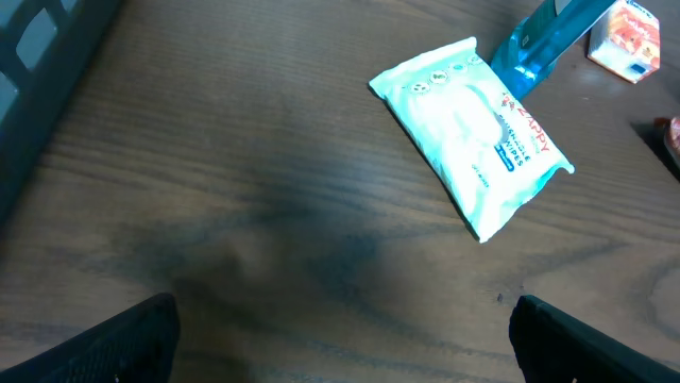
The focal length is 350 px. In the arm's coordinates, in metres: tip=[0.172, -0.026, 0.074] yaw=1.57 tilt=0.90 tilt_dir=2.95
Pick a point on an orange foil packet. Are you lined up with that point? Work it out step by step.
Orange foil packet: at (624, 49)
Spot straight below the gripper: (300, 329)
Gap right in the picture: about 0.265 m
Gap up in the picture: about 0.228 m
Picture right, in the arm's axes = (cos(yaw), sin(yaw)) = (cos(1.57), sin(1.57)) = (0.001, 1.000)
Picture up, in the arm's axes = (-sin(yaw), cos(yaw)) = (-1.000, 0.001)
Move = gap right * picture right + gap up * picture up = 0.265 * (0.001, 1.000) + 0.228 * (-1.000, 0.001) = (-0.228, 0.265) m
New position = tip + move = (0.172, -0.026) + (-0.228, 0.265) = (-0.056, 0.239) m
Distance to move = sqrt((-0.228)^2 + 0.265^2) = 0.350 m
Lined up (within 0.02 m)? 0.350 >= 0.02, so no
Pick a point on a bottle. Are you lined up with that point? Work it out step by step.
Bottle: at (563, 19)
Spot straight below the gripper: (300, 329)
Gap right in the picture: about 0.147 m
Gap up in the picture: about 0.179 m
Picture right, in the arm's axes = (cos(yaw), sin(yaw)) = (cos(1.57), sin(1.57)) = (0.001, 1.000)
Picture up, in the arm's axes = (-sin(yaw), cos(yaw)) = (-1.000, 0.001)
Move = gap right * picture right + gap up * picture up = 0.147 * (0.001, 1.000) + 0.179 * (-1.000, 0.001) = (-0.179, 0.147) m
New position = tip + move = (0.172, -0.026) + (-0.179, 0.147) = (-0.007, 0.121) m
Distance to move = sqrt((-0.179)^2 + 0.147^2) = 0.232 m
Lined up (within 0.02 m)? 0.232 >= 0.02, so no
